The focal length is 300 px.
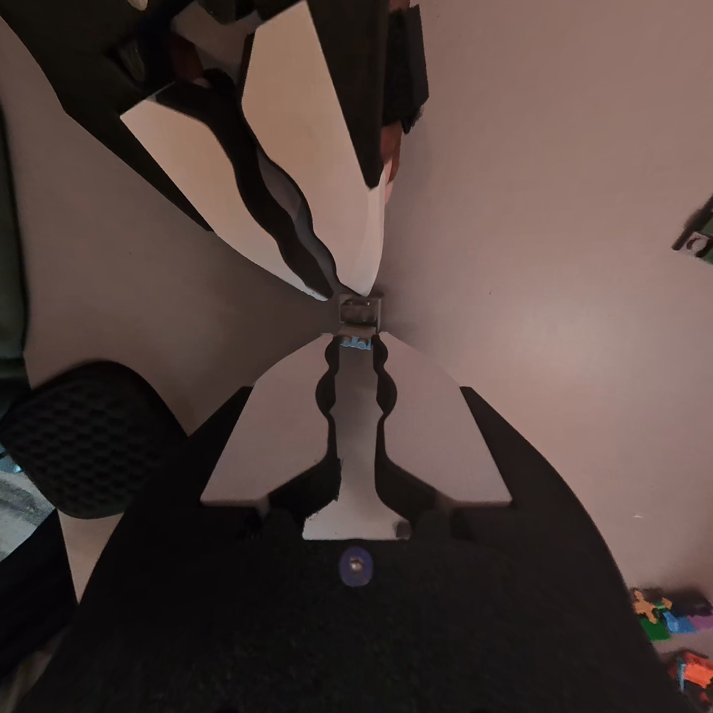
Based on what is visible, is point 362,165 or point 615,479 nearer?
point 362,165

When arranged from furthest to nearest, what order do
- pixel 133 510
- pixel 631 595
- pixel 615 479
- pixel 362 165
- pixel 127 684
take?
pixel 631 595 > pixel 615 479 > pixel 362 165 > pixel 133 510 > pixel 127 684

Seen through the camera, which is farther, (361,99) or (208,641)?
(361,99)

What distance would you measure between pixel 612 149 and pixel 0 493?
2846 millimetres

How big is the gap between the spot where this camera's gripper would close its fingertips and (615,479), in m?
0.175

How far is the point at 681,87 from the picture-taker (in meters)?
0.114

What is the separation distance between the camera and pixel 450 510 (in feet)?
0.205

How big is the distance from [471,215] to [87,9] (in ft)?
0.457

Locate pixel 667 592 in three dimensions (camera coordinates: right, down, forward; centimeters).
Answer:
(20.3, 15.4, 19.5)

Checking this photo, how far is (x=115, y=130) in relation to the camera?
0.091 metres

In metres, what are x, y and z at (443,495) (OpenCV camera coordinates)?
(0.019, 0.030, 0.064)

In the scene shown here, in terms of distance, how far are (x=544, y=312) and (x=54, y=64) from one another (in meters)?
0.198

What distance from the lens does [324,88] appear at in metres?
0.072

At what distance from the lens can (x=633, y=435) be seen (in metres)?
0.164

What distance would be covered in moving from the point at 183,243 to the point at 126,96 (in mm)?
106

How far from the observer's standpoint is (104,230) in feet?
0.619

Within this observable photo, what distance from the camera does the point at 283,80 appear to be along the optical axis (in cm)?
7.2

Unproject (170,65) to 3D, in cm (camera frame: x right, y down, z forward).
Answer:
(-5.3, -8.3, 8.5)

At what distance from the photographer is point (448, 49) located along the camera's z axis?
125mm

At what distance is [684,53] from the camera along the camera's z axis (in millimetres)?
111

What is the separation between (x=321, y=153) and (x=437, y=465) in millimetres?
89

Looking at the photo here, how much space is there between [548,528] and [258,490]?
2.33 inches

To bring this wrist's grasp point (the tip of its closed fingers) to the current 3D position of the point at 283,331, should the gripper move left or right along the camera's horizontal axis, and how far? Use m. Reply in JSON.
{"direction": "left", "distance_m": 0.046}

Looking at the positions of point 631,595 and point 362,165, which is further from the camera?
point 631,595

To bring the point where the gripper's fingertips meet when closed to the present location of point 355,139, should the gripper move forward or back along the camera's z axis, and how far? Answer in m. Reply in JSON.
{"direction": "back", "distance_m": 0.065}

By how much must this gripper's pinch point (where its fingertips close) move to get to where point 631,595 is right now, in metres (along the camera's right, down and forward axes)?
(0.185, 0.169, 0.057)

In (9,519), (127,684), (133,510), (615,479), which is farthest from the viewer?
(9,519)
